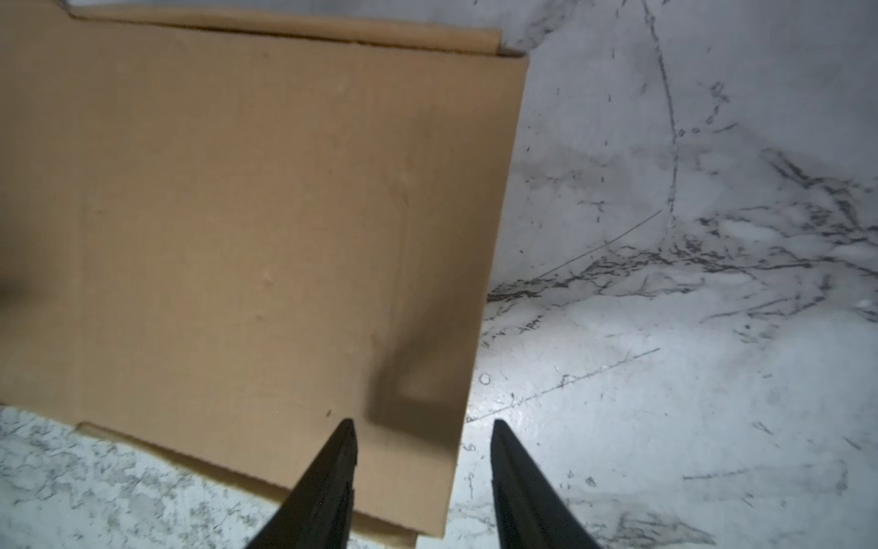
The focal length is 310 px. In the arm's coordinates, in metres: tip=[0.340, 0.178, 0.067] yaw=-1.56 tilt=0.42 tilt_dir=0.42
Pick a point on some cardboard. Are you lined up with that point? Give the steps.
Cardboard: pixel (251, 191)
Going straight down, the gripper lands at: (431, 435)
Error right in the picture ≈ -0.061 m
Error up in the picture ≈ 0.072 m
Picture right, in the arm's axes = (cos(yaw), sin(yaw)) = (cos(-1.56), sin(-1.56)) = (0.011, -1.000)
Picture up, in the arm's axes = (-sin(yaw), cos(yaw)) = (1.000, 0.011)
Move = error right × picture right + error up × picture up = -0.061 × (0.011, -1.000) + 0.072 × (1.000, 0.011) = (0.071, 0.062) m
Goal = tip + move = (0.340, 0.178) + (0.071, 0.062) = (0.411, 0.240) m
Distance to move = √(0.071² + 0.062²) = 0.094 m
Lined up (within 0.02 m)? 0.094 ≥ 0.02, so no
